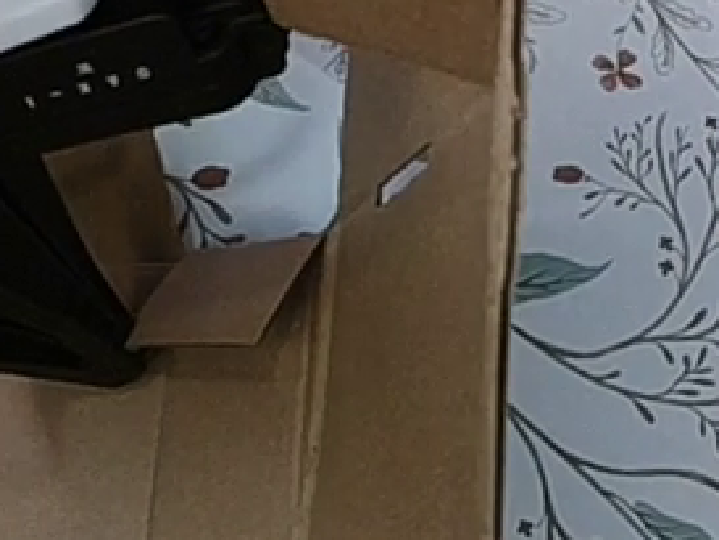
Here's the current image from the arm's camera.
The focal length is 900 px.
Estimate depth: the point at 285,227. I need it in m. 0.248 metres
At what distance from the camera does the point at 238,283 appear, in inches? 8.7 inches
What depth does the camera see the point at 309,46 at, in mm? 265 millimetres
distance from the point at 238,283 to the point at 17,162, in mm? 63 millimetres
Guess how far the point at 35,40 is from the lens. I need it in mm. 131 millimetres
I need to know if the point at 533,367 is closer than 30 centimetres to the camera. yes
